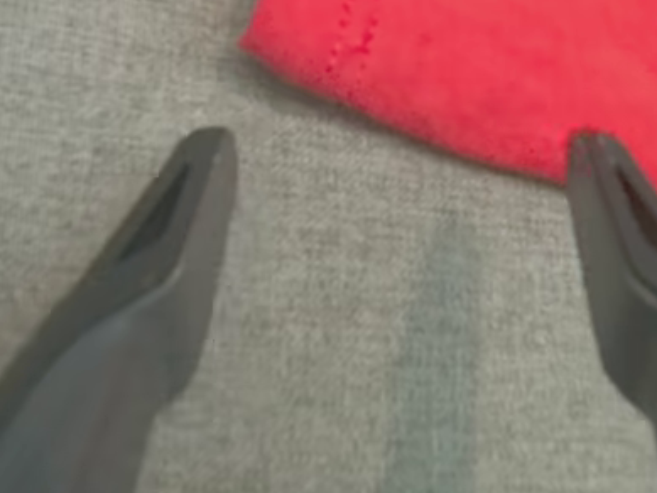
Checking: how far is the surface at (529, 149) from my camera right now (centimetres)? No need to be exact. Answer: 12 centimeters
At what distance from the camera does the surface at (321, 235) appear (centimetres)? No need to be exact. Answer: 11 centimeters
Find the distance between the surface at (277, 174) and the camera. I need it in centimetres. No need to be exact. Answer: 11 centimeters
